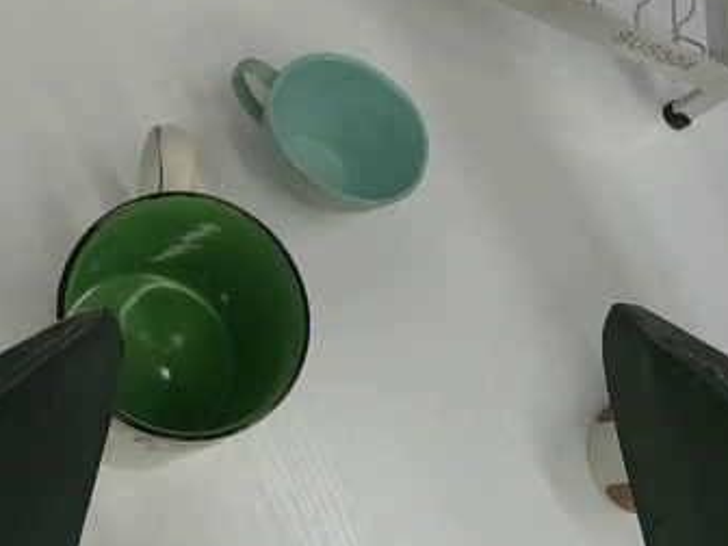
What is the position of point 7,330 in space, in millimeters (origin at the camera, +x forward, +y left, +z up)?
(408, 172, -28)

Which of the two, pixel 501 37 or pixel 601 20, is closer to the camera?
pixel 601 20

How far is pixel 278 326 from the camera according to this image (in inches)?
14.96

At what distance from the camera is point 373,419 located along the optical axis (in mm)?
474

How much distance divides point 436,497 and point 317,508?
0.232ft

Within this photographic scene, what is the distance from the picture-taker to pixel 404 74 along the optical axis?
55.6cm

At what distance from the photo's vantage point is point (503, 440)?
506 mm

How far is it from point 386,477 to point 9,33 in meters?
0.318

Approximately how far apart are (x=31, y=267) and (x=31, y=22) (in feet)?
0.465

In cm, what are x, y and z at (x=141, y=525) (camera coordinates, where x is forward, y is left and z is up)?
(40.9, 10.6, -12.0)

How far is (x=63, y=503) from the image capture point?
0.125 m

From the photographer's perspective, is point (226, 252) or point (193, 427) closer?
point (226, 252)

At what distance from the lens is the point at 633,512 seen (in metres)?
0.523

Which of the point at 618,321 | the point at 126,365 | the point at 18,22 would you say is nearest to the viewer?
the point at 618,321

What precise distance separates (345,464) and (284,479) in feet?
0.115

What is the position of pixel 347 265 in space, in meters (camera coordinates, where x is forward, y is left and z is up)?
(0.496, 0.010, 0.005)

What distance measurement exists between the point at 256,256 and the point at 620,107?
0.375 m

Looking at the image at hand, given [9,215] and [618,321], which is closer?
[618,321]

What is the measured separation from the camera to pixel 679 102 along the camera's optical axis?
25.30 inches

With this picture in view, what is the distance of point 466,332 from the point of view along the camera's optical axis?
0.517 meters

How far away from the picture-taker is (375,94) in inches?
18.90

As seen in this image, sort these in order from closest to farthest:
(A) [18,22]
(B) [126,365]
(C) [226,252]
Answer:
1. (C) [226,252]
2. (B) [126,365]
3. (A) [18,22]

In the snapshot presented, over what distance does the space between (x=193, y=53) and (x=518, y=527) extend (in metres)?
0.334
